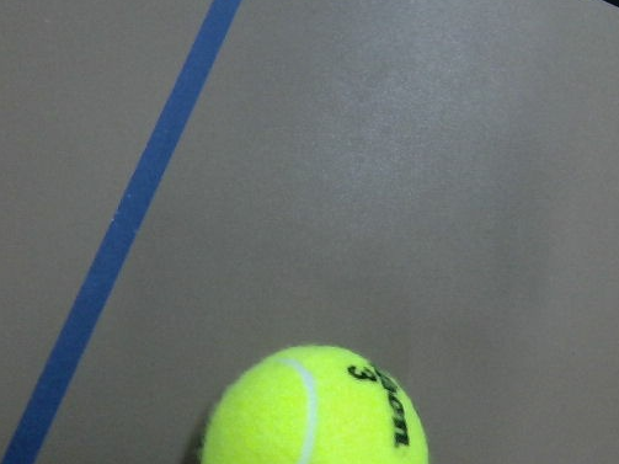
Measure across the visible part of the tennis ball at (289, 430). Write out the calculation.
Physical size ≈ 6.4 cm
Opposite edges: (207, 430), (422, 430)
Apparent size = 422 - 207 = 215 px
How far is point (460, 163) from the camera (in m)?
0.23
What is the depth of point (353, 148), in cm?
22.9
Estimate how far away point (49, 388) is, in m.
0.20
